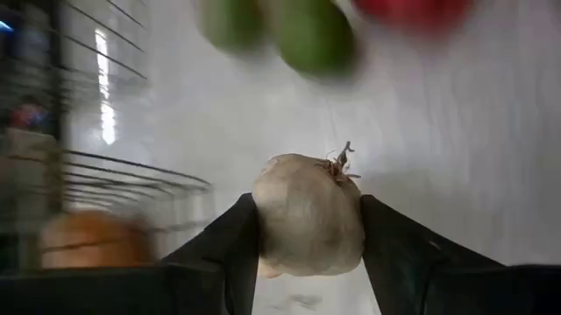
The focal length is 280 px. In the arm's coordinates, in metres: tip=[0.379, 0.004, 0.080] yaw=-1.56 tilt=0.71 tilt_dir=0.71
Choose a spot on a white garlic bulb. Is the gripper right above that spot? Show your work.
White garlic bulb: at (308, 214)
Spot straight below the gripper: (309, 209)
Offset right in the picture ≈ 0.007 m
Offset up in the picture ≈ -0.002 m
Picture right, in the arm's axes = (cos(yaw), sin(yaw)) = (cos(-1.56), sin(-1.56)) = (0.011, -1.000)
Picture up, in the arm's axes = (-sin(yaw), cos(yaw)) = (1.000, 0.011)
Move = offset right × picture right + offset up × picture up = 0.007 × (0.011, -1.000) + (-0.002) × (1.000, 0.011) = (-0.002, -0.007) m
Goal = tip + move = (0.379, 0.004) + (-0.002, -0.007) = (0.377, -0.003) m
Distance to move = √((-0.002)² + (-0.007)²) = 0.007 m
Lined up (within 0.02 m)? 0.007 < 0.02, so yes
